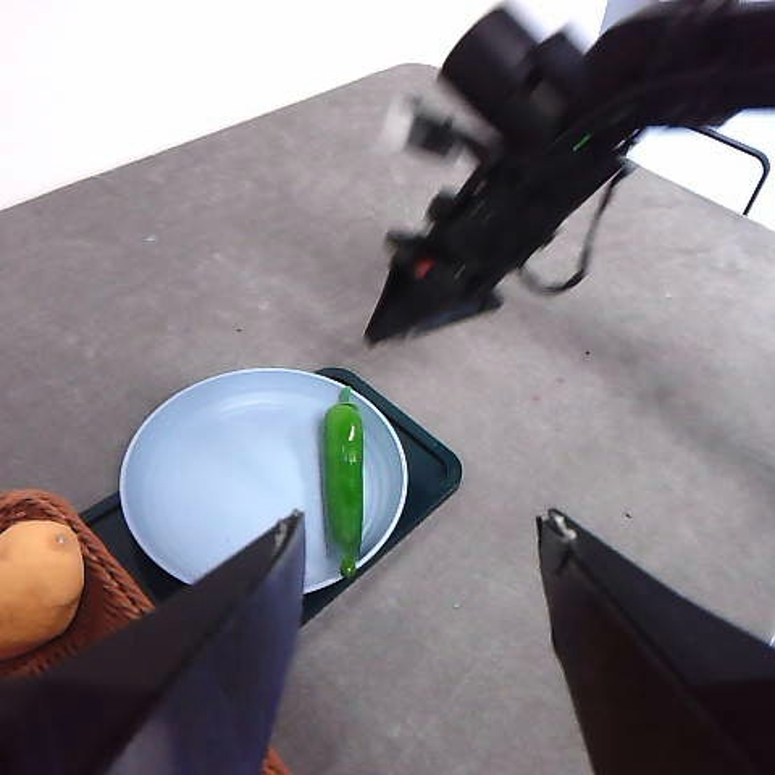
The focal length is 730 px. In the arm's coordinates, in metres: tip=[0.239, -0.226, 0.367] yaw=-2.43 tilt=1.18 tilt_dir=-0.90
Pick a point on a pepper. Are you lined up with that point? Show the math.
Pepper: pixel (344, 481)
Going straight down, the gripper lands: below the picture
Offset right in the picture ≈ -0.027 m
Offset up in the picture ≈ 0.276 m
Picture right, in the arm's axes = (cos(yaw), sin(yaw)) = (cos(-2.43), sin(-2.43)) = (-0.757, -0.653)
Picture up, in the arm's axes = (-sin(yaw), cos(yaw)) = (0.653, -0.757)
Move = offset right × picture right + offset up × picture up = -0.027 × (-0.757, -0.653) + 0.276 × (0.653, -0.757) = (0.201, -0.191) m
New position = tip + move = (0.239, -0.226) + (0.201, -0.191) = (0.440, -0.417) m
Length of the move = √(0.201² + (-0.191)²) = 0.277 m
Lined up (within 0.02 m)? 0.277 ≥ 0.02, so no
